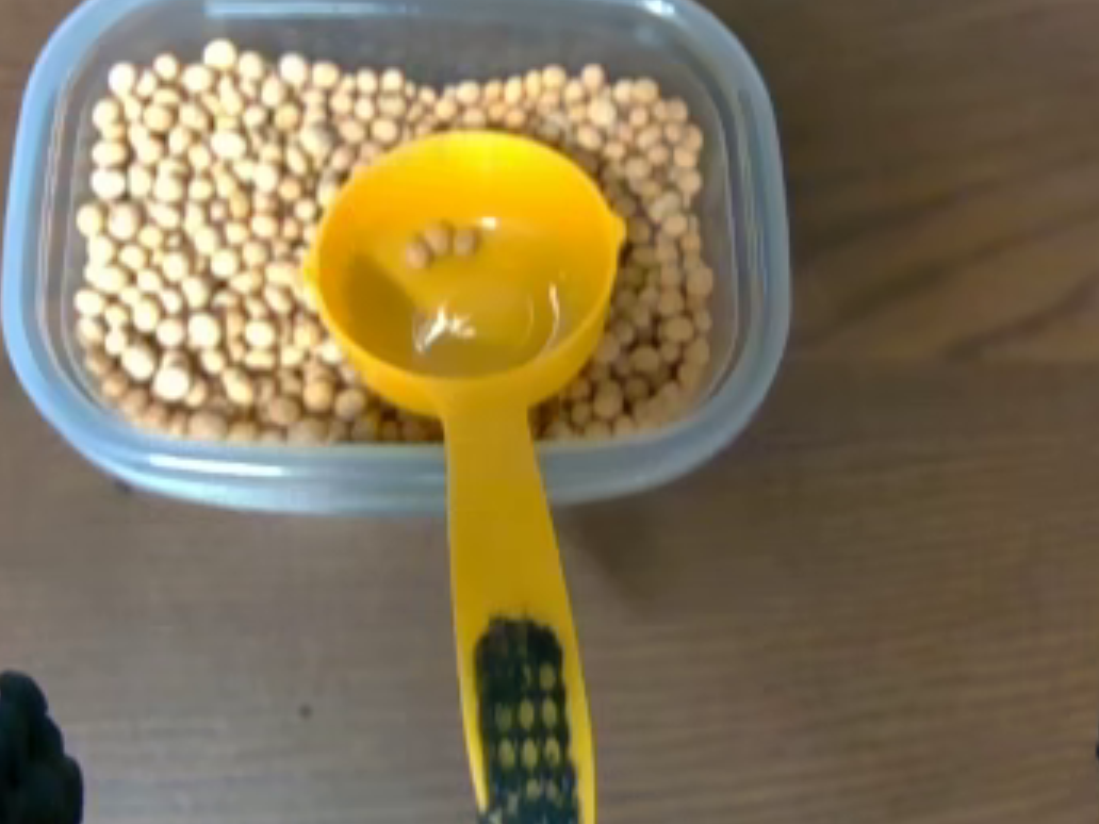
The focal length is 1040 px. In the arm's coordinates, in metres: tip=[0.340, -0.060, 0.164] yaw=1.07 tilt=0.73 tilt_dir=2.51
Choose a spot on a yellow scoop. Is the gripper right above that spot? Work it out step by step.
Yellow scoop: pixel (464, 314)
Spot straight below the gripper: (489, 728)
Gap right in the image ≈ -0.005 m
Gap up in the image ≈ 0.091 m
Image right, in the arm's axes = (cos(yaw), sin(yaw)) = (cos(1.07), sin(1.07)) = (0.480, 0.877)
Image up, in the arm's axes = (-sin(yaw), cos(yaw)) = (-0.877, 0.480)
Move = gap right · image right + gap up · image up = -0.005 · (0.480, 0.877) + 0.091 · (-0.877, 0.480) = (-0.082, 0.039) m
Target = tip + move = (0.340, -0.060) + (-0.082, 0.039) = (0.258, -0.021) m
Length of the move = √((-0.082)² + 0.039²) = 0.091 m
Lined up (within 0.02 m)? 0.091 ≥ 0.02, so no
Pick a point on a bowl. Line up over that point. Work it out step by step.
Bowl: pixel (448, 17)
Spot straight below the gripper: (489, 728)
Gap right in the image ≈ -0.012 m
Gap up in the image ≈ 0.155 m
Image right, in the arm's axes = (cos(yaw), sin(yaw)) = (cos(1.07), sin(1.07)) = (0.480, 0.877)
Image up, in the arm's axes = (-sin(yaw), cos(yaw)) = (-0.877, 0.480)
Move = gap right · image right + gap up · image up = -0.012 · (0.480, 0.877) + 0.155 · (-0.877, 0.480) = (-0.142, 0.064) m
Target = tip + move = (0.340, -0.060) + (-0.142, 0.064) = (0.198, 0.004) m
Length of the move = √((-0.142)² + 0.064²) = 0.156 m
Already lined up (within 0.02 m)? 0.156 ≥ 0.02, so no
